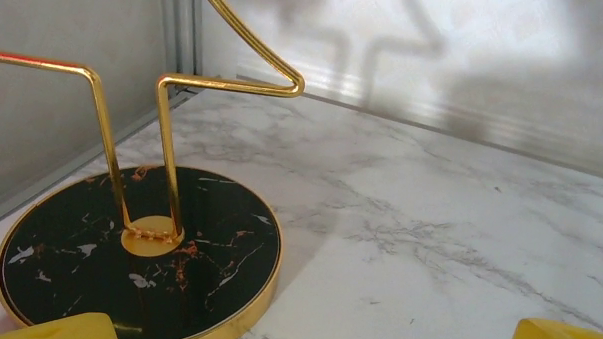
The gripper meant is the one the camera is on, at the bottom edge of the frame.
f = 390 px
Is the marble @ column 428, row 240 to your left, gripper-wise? No.
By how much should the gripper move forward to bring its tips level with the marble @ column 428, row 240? 18.3 cm along the approach axis.
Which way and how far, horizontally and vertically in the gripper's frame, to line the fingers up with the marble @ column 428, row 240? It's 8.7 cm to the right and 9.2 cm down in the gripper's frame.
